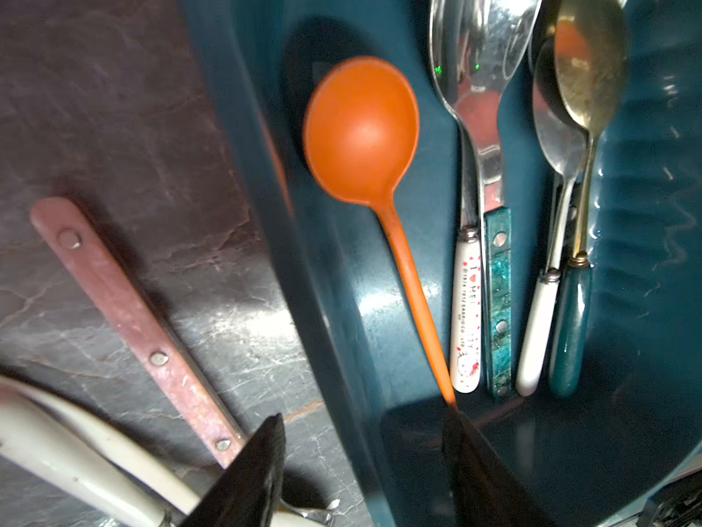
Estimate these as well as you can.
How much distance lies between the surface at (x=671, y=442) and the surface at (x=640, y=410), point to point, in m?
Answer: 0.015 m.
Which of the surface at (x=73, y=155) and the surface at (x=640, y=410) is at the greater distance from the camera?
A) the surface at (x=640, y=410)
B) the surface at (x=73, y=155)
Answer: A) the surface at (x=640, y=410)
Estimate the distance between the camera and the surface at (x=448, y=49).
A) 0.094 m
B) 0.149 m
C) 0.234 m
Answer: A) 0.094 m
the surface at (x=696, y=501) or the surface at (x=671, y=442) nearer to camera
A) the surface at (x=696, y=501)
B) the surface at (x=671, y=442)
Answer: B) the surface at (x=671, y=442)
